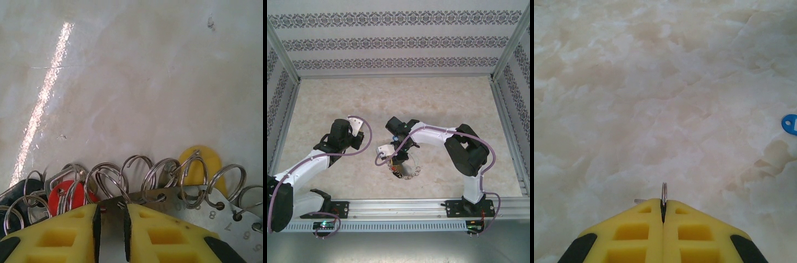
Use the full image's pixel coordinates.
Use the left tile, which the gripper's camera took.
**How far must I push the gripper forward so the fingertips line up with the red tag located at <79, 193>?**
16 mm

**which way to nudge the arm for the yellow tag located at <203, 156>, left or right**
Right

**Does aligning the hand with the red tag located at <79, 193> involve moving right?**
No

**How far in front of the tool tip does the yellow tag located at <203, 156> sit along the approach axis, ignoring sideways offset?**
22 mm

